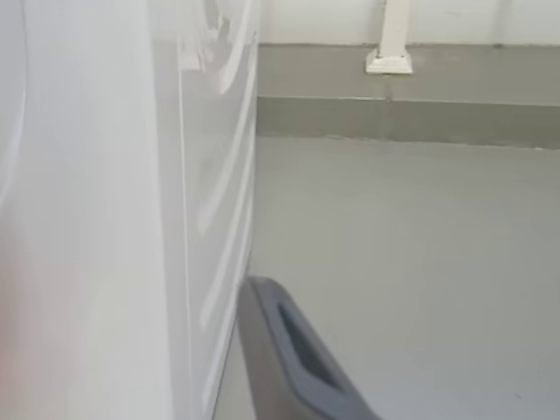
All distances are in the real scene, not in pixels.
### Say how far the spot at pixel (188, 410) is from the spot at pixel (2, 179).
About 8.1 in.

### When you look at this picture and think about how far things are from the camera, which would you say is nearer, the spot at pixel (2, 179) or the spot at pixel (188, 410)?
The spot at pixel (2, 179).

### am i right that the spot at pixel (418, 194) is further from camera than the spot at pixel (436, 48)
No.

